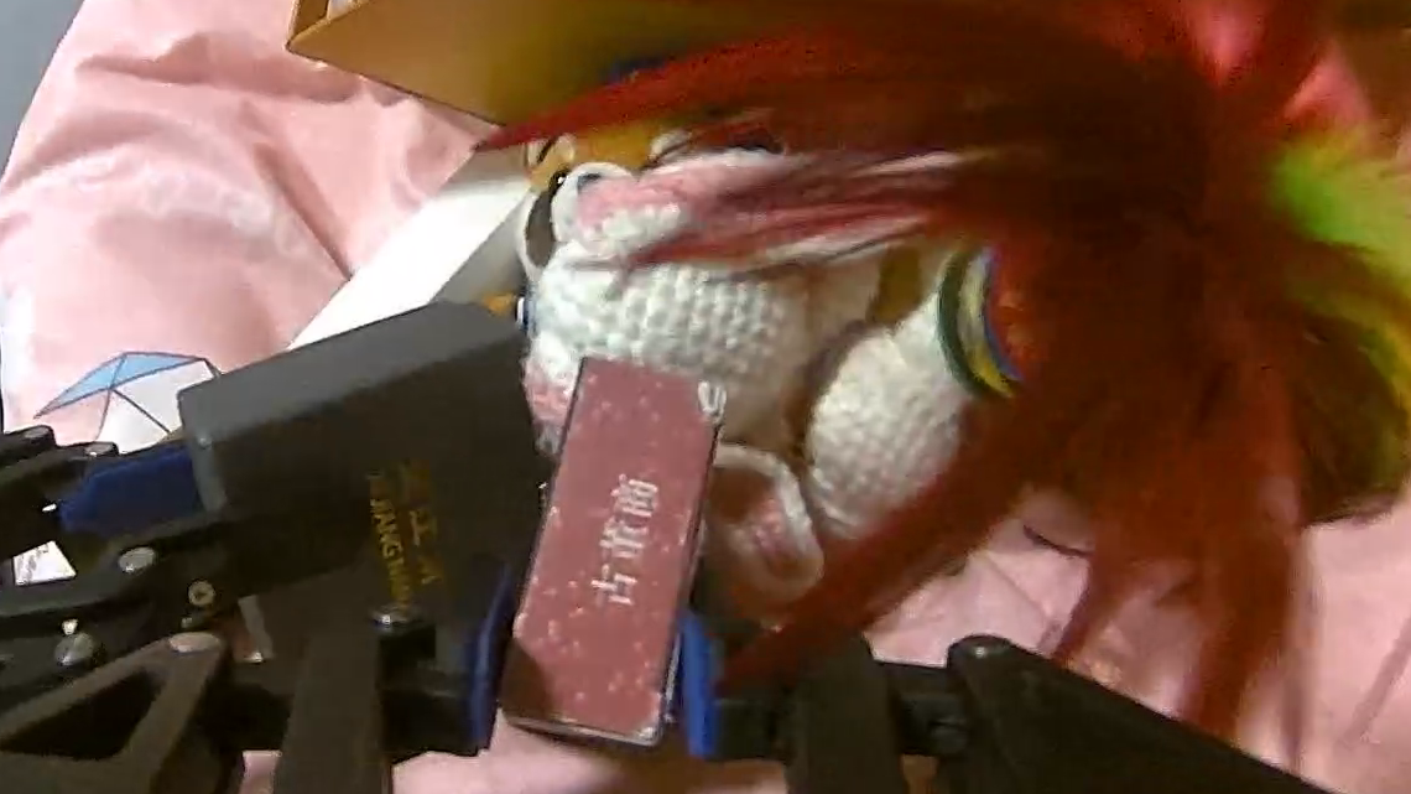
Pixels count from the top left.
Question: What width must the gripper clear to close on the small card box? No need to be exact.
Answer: 2 cm.

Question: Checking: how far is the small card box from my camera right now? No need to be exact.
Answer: 13 cm.

